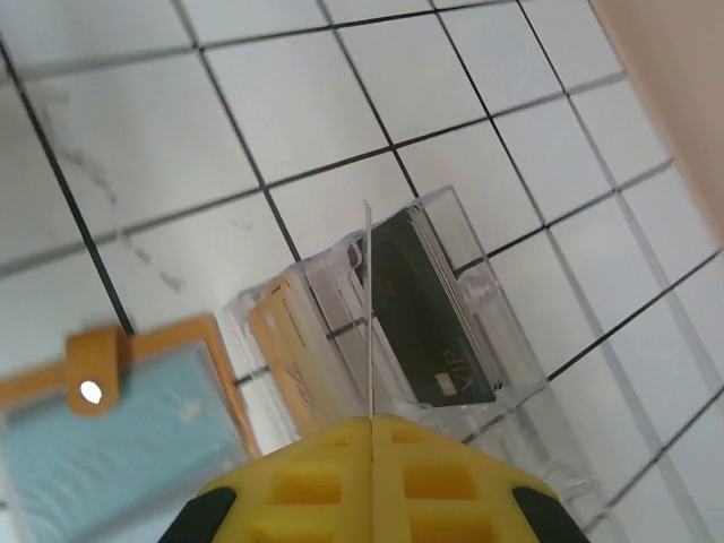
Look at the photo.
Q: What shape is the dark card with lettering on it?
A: Rectangular
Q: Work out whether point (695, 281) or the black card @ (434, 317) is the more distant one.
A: point (695, 281)
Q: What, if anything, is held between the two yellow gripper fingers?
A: Nothing that can be seen; the two yellow fingers are closed against each other.
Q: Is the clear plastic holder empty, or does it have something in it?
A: It has cards in it.
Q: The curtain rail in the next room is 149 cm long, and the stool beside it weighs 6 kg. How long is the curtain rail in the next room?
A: 149 cm
